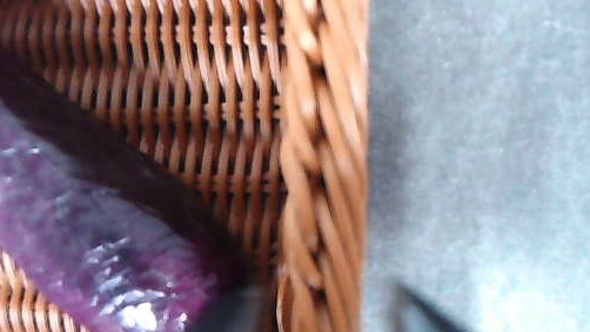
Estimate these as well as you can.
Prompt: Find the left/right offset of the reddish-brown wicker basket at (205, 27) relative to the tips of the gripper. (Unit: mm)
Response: 38 millimetres left

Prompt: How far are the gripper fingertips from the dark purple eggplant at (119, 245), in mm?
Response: 53 millimetres

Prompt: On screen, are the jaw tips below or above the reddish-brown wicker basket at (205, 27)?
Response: below

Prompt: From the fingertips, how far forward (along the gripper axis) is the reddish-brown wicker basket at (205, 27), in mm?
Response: 47 millimetres

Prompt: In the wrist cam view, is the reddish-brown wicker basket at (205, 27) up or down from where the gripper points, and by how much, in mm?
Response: 60 millimetres up

